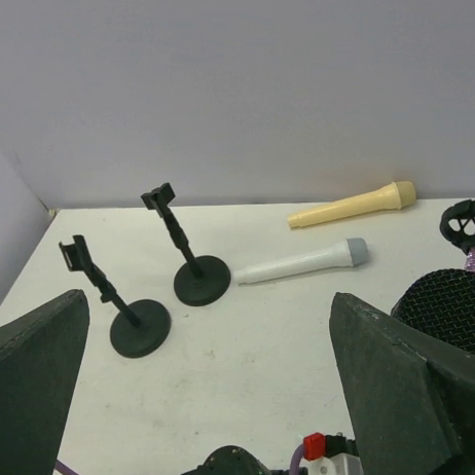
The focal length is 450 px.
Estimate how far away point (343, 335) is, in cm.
13.2
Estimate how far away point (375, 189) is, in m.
0.846
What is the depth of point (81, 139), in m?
0.940
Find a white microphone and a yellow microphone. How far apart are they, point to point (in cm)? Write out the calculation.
White microphone: at (345, 254), depth: about 74.3 cm
Yellow microphone: at (394, 196), depth: about 79.3 cm
Difference in the image plane: about 14.3 cm
Depth difference = 79.3 - 74.3 = 5.0 cm
Distance = sqrt(difference in the image plane^2 + depth difference^2) = sqrt(14.3^2 + 5.0^2) = 15.1 cm
